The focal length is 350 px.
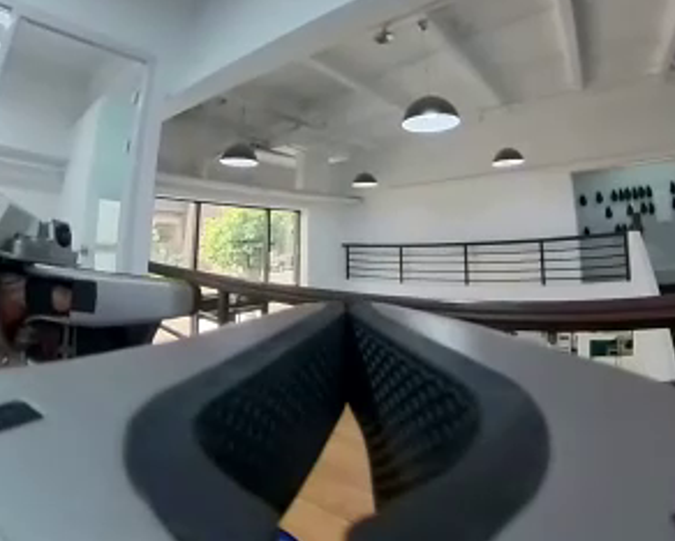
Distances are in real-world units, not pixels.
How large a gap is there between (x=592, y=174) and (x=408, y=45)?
4936 mm

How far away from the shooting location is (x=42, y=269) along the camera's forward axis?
19.5 cm

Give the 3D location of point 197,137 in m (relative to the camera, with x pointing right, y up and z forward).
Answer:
(-2.349, 2.043, 5.257)

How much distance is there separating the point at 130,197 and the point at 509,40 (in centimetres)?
471.7

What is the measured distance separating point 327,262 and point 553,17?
6721 millimetres

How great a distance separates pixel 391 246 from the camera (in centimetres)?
766.3

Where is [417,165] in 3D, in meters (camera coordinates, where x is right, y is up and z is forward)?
(1.683, 2.131, 6.975)

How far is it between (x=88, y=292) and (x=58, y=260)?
0.081 metres

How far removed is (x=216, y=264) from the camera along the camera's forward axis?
708.7cm

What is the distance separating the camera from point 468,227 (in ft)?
22.282

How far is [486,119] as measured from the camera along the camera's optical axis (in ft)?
19.436

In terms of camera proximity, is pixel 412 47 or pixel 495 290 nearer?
pixel 412 47

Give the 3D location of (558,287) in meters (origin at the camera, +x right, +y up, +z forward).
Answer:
(3.851, -0.531, 5.780)

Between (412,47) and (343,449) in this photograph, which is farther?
(412,47)

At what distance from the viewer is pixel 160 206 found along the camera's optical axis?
20.153 feet

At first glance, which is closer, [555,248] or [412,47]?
[412,47]

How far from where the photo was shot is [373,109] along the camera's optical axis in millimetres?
5783

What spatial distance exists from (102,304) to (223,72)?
2.054 m

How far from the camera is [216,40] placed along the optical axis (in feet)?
5.975

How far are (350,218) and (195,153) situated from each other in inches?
162.64

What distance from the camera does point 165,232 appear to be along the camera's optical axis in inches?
248.21

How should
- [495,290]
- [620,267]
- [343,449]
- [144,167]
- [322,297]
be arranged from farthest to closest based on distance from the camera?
[495,290]
[620,267]
[144,167]
[322,297]
[343,449]

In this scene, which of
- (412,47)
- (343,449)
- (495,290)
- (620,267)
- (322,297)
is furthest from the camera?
(495,290)
